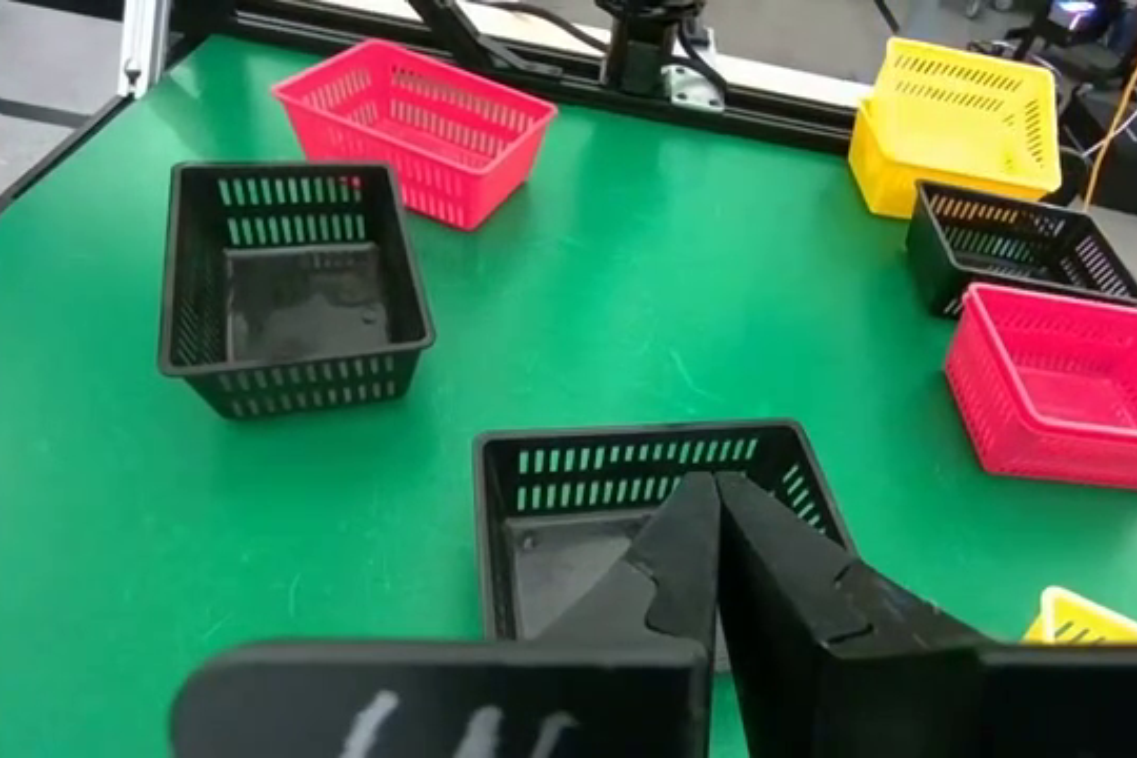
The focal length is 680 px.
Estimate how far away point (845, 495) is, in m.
0.366
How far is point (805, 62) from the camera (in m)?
2.796
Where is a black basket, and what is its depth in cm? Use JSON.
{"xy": [297, 333], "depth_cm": 35.7}
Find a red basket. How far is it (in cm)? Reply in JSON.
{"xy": [1098, 401], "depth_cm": 44.9}
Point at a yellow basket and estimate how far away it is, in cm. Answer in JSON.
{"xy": [952, 127], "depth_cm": 61.0}
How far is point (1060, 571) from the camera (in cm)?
36.1
